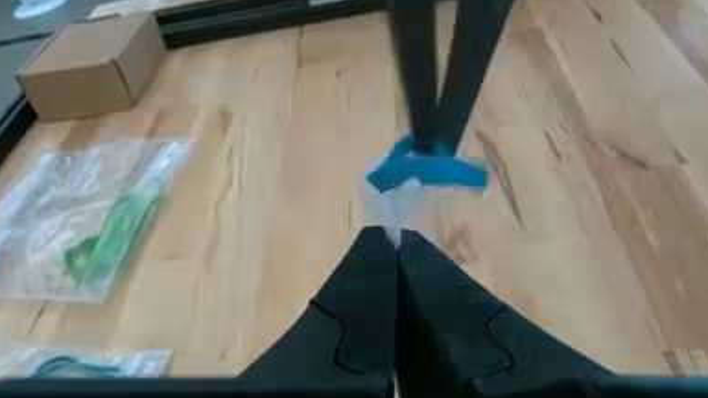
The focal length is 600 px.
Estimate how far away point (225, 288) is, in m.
0.36
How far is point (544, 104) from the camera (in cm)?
44.0
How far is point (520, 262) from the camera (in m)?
0.33
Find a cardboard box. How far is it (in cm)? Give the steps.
Position in the image: (87, 74)
Edge pixels: (21, 83), (165, 52)
Size in the image = sqrt((165 - 21)**2 + (83 - 52)**2) = 147 px
Real size ~ 14.1 cm
Distance = focal length * real size / size in the image = 600 * 14.1 / 147 = 57.6 cm
